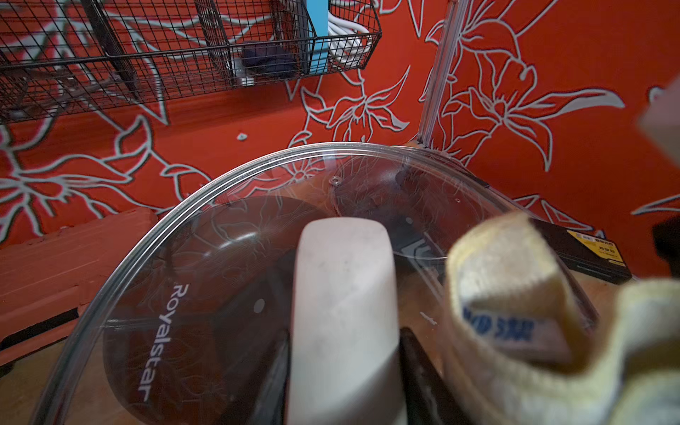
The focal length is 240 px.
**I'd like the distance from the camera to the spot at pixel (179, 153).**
I'd estimate 18.0 inches.

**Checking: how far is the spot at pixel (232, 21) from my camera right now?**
Depth: 15.1 inches.

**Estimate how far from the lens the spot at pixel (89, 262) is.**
Around 14.4 inches.

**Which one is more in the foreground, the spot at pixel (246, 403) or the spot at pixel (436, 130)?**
The spot at pixel (246, 403).

